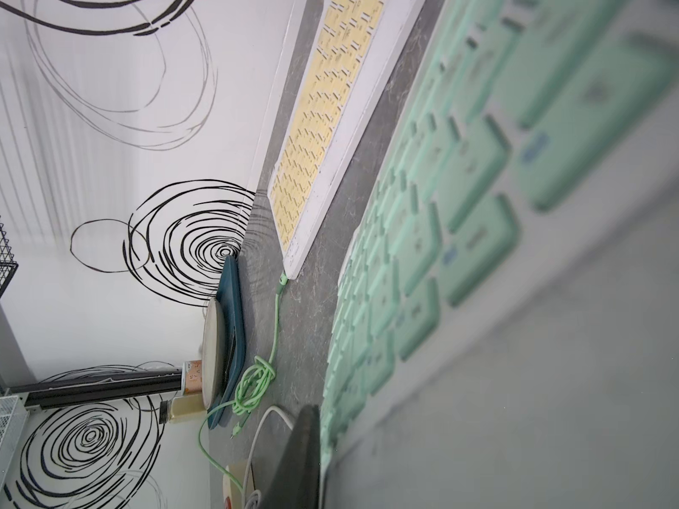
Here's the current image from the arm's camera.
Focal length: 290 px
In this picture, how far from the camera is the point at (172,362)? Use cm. 77 centimeters.
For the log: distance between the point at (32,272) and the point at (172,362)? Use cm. 39 centimeters.
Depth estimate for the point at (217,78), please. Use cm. 38 centimeters.
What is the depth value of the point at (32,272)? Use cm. 48 centimeters.
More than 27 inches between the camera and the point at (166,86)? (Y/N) N.
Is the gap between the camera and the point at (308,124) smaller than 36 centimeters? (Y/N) Y.
